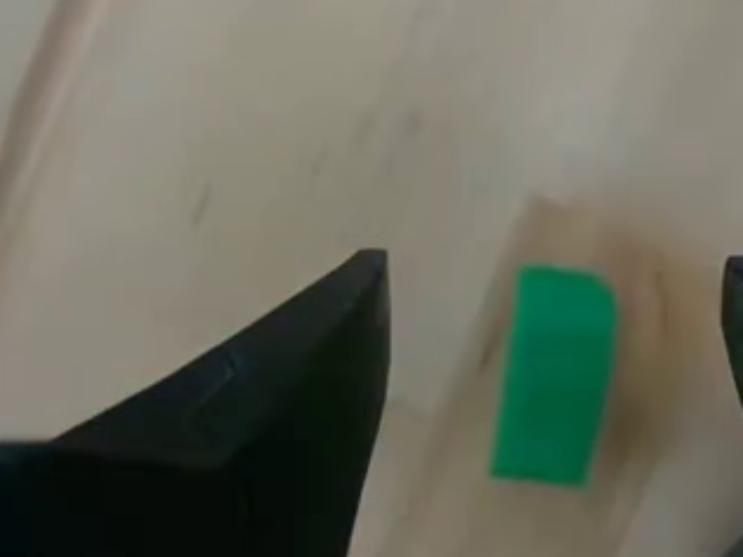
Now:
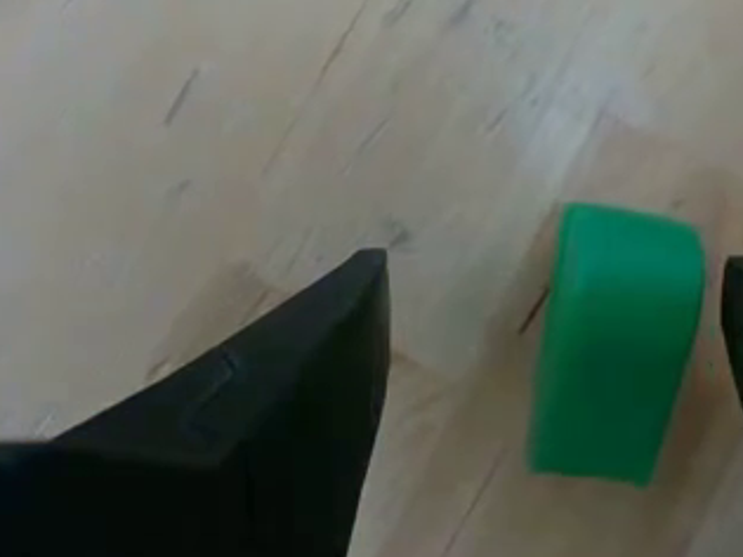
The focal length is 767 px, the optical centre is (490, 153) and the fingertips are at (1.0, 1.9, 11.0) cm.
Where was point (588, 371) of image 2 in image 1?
[535, 396]
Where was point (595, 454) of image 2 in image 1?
[542, 462]
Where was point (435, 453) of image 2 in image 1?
[418, 467]
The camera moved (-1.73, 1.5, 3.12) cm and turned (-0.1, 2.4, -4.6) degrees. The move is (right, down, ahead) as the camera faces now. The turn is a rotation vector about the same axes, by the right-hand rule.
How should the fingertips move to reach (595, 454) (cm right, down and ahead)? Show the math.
Same point in image 1: (542, 462)
Lens distortion: small
Corrected for the turn = (542, 462) rotated by (0.1, -2.4, 4.6) degrees = (485, 462)
Parallax in x = 485 - 595 = -110 px
Pixels from centre = 485 - 490 = -5 px
Depth = (focal length × move right - pixels from centre × move ahead) / parallax = (767 × (-1.73) - (-5) × 3.12) / (-110) = (-1326.91 - (-15.6)) / (-110) = -1311.31 / (-110) = 11.9 cm
Right of the camera = (x - centre x) × depth / focal length = (595 - 490) × 11.9 / 767 = 1.6 cm
Down from the camera = (y - centre y) × depth / focal length = (454 - 153) × 11.9 / 767 = 4.7 cm
From the fingertips = (right, down, depth) - fingertips = (1.6, 4.7, 11.9) - (1.0, 1.9, 11.0) = (0.6, 2.8, 0.9) cm
Between the fingers? no
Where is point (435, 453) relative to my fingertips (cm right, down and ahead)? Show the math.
Same point in image 1: (418, 467)
Lens distortion: small
Corrected for the turn = (418, 467) rotated by (0.1, -2.4, 4.6) degrees = (360, 459)
Parallax in x = 360 - 435 = -75 px
Pixels from centre = 360 - 490 = -130 px
Depth = (focal length × move right - pixels from centre × move ahead) / parallax = (767 × (-1.73) - (-130) × 3.12) / (-75) = (-1326.91 - (-405.6)) / (-75) = -921.31 / (-75) = 12.3 cm
Right of the camera = (x - centre x) × depth / focal length = (435 - 490) × 12.3 / 767 = -0.9 cm
Down from the camera = (y - centre y) × depth / focal length = (453 - 153) × 12.3 / 767 = 4.8 cm
From the fingertips = (right, down, depth) - fingertips = (-0.9, 4.8, 12.3) - (1.0, 1.9, 11.0) = (-1.9, 2.9, 1.3) cm
Between the fingers? no
